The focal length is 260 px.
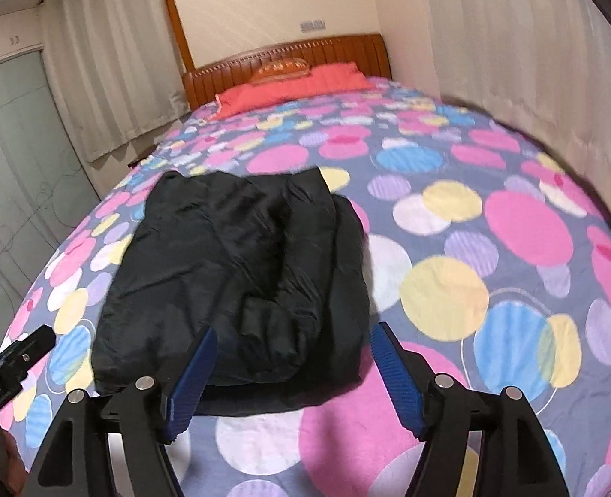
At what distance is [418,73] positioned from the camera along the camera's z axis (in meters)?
1.09

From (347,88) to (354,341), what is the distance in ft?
4.52

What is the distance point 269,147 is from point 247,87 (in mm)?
984

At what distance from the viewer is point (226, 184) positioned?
11.62 inches

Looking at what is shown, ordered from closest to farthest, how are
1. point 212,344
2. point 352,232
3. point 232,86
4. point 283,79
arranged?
point 212,344
point 352,232
point 283,79
point 232,86

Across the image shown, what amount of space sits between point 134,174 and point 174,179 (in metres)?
0.79

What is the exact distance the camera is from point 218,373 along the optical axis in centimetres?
15.9

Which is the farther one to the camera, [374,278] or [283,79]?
[283,79]

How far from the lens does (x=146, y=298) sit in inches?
7.29

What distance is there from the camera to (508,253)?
265 mm

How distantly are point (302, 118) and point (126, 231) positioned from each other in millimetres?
706

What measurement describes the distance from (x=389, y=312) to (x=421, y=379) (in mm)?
186

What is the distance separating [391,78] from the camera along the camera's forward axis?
1.52m

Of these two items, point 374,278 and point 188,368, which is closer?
point 188,368

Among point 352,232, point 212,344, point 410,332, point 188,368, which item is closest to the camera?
point 188,368

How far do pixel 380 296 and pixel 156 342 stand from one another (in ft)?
0.72

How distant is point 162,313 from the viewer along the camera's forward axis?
17.4 cm

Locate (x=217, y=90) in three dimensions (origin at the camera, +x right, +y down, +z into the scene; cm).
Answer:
(-61.7, -114.7, 158.1)

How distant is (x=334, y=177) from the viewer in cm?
48.7

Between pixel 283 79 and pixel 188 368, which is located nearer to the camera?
pixel 188 368

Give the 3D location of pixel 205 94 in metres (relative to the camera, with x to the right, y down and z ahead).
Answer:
(-0.714, -1.133, 1.586)

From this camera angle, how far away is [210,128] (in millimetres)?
1168

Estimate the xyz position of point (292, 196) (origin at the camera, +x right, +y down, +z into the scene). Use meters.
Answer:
(-0.015, -0.063, 0.316)
